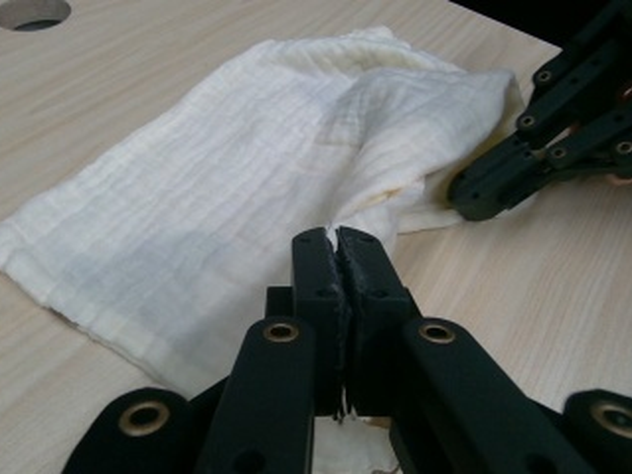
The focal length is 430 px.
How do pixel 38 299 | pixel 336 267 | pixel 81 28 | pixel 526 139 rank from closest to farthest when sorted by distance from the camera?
pixel 336 267 → pixel 38 299 → pixel 526 139 → pixel 81 28

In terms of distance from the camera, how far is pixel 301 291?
83mm

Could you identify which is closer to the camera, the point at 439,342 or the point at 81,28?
the point at 439,342

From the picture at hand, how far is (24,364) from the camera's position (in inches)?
5.97

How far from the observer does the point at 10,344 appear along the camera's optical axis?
0.155 meters

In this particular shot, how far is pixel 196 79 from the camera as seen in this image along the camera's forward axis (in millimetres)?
261

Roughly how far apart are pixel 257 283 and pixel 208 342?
33 mm

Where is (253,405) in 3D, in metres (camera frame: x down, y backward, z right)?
(0.022, -0.056, -0.008)

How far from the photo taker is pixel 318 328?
0.080 meters

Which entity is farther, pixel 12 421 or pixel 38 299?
pixel 38 299

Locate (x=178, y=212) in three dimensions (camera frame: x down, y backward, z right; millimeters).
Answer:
(-12, -200, -65)

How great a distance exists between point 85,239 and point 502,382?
0.179 metres

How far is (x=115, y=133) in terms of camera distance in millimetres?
226

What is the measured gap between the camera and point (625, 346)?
187 mm

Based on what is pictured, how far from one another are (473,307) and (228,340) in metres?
0.105

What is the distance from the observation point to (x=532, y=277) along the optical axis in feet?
0.664

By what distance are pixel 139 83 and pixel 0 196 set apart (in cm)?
10.3
